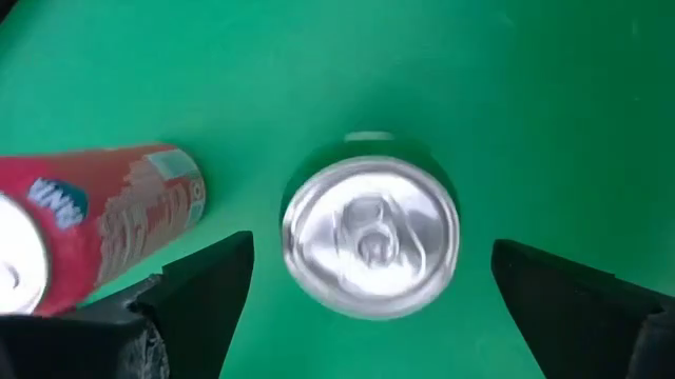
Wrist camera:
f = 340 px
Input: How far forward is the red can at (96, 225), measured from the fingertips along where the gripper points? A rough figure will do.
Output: approximately 2 cm
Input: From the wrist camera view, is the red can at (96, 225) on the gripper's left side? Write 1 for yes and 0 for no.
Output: 1
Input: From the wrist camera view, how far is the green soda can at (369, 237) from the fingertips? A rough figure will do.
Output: approximately 1 cm
